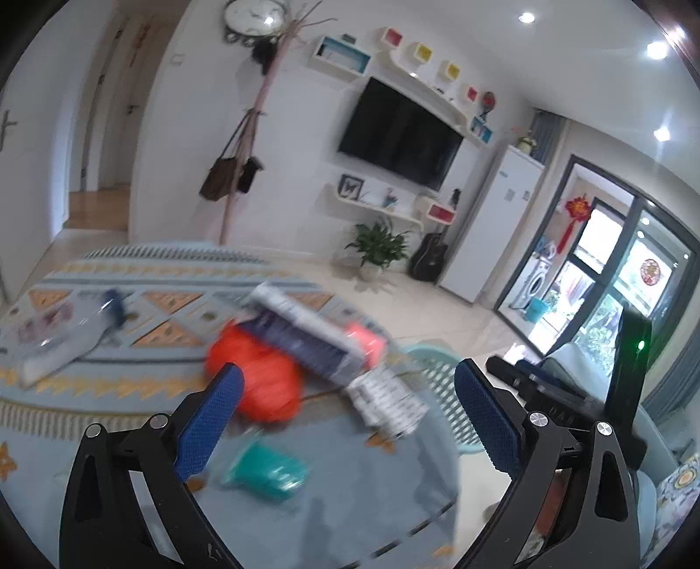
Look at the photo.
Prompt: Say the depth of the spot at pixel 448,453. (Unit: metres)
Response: 0.242 metres

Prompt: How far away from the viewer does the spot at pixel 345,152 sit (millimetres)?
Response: 1697 millimetres

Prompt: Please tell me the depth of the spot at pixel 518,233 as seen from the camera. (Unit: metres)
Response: 2.451 metres

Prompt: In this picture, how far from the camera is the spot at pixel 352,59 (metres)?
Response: 1.283 metres

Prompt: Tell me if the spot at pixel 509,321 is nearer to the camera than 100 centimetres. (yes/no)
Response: no

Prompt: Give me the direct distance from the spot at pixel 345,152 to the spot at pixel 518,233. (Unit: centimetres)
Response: 202.2 centimetres

